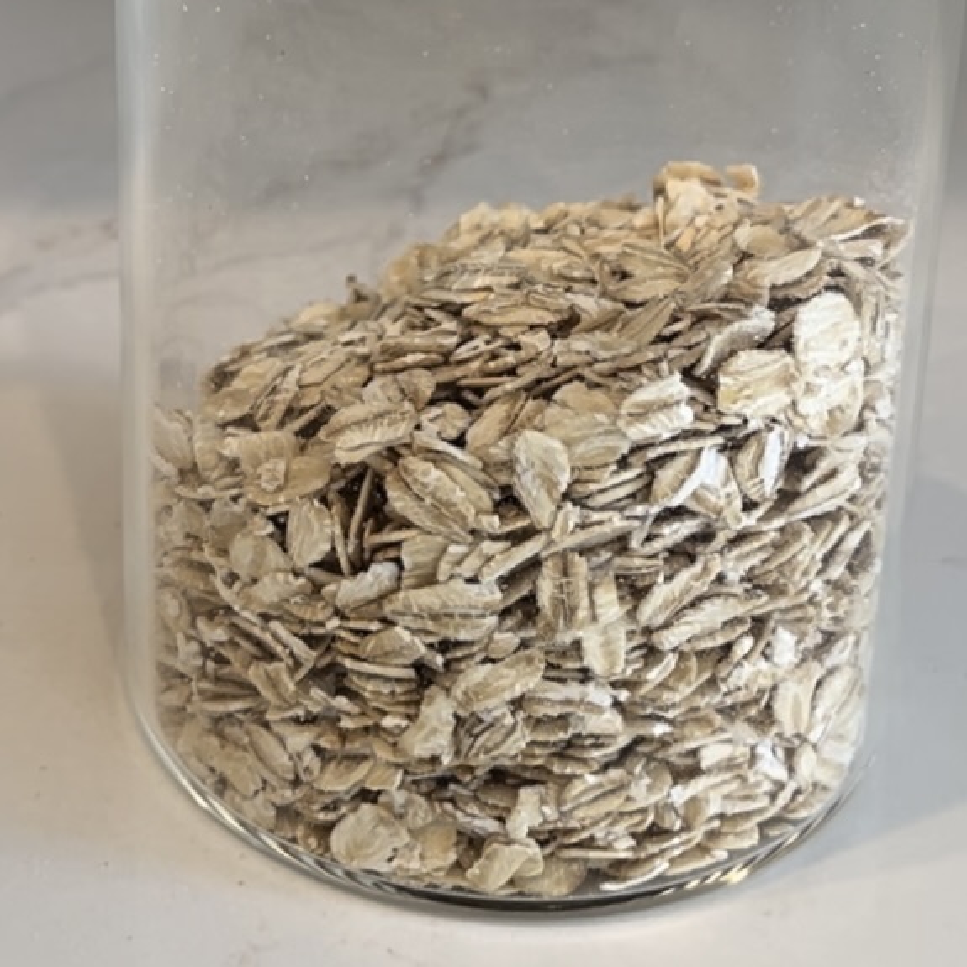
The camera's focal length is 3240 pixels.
[request] Can you tell how far the pile of oats is from the camera? I need it in millimeters. Reply in plain English.
[reply] The distance between the lens and the pile of oats is 305 millimeters.
[request] Point x=599, y=343 and the pile of oats located at x=544, y=542: distance? I need it in millimeters. Reply in plain English.
[reply] A string stretched from point x=599, y=343 to the pile of oats located at x=544, y=542 would measure 21 millimeters.
[request] Find out if point x=599, y=343 is farther than 200 millimeters from the camera
Reply YES or NO.
[reply] YES
[request] Which one is farther, camera-wise: point x=101, y=476 or point x=717, y=633? Reply in plain English.
[reply] For point x=101, y=476 versus point x=717, y=633, the deeper object is point x=101, y=476.
[request] Estimate how far from the lens point x=397, y=562 is. I need it in millimeters. Reply in plain English.
[reply] The z-distance from the camera to point x=397, y=562 is 308 millimeters.
[request] What is the Euclidean distance between point x=101, y=476 and point x=397, y=562? I need it in millimeters. Reply in plain English.
[reply] Measured point to point, point x=101, y=476 and point x=397, y=562 are 96 millimeters apart.
